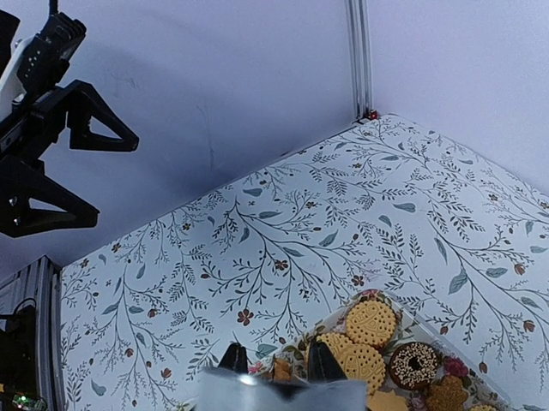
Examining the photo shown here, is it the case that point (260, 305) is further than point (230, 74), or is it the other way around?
point (230, 74)

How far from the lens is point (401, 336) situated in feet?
0.778

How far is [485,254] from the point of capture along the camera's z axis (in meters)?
0.281

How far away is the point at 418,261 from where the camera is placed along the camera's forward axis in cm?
29.9

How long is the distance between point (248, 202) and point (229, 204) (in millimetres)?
29

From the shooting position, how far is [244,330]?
27.9cm

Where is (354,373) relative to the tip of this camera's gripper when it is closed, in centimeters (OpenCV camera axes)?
(6.3, 8.6, 11.1)

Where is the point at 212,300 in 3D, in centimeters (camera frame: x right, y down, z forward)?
(-7.2, 10.9, 31.3)

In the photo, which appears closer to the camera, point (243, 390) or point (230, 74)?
point (243, 390)

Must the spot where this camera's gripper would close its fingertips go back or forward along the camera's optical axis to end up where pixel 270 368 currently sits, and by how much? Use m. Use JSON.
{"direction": "back", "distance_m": 0.020}

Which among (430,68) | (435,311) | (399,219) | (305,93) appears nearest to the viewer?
(435,311)

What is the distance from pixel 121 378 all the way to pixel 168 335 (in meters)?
0.077

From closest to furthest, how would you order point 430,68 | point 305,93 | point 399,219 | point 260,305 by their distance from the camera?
point 260,305 < point 399,219 < point 430,68 < point 305,93

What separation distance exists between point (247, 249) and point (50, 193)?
249 mm

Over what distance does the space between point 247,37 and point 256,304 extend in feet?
1.325

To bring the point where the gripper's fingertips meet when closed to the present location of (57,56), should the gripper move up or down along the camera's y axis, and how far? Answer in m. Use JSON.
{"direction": "up", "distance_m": 0.148}

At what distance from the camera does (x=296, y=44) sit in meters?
0.476

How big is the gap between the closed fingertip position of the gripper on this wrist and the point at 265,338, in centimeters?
19.3

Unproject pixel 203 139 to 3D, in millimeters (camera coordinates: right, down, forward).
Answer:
(-125, -111, 492)

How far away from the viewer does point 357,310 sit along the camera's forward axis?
0.259 metres

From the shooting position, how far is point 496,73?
0.324 m

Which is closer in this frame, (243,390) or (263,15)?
(243,390)

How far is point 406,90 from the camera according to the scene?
50.9 cm

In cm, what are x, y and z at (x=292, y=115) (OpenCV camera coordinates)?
(3.2, -17.4, 55.6)

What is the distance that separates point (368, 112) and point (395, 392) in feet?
1.870

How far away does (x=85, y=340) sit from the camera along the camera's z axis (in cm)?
28.5

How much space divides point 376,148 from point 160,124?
364mm
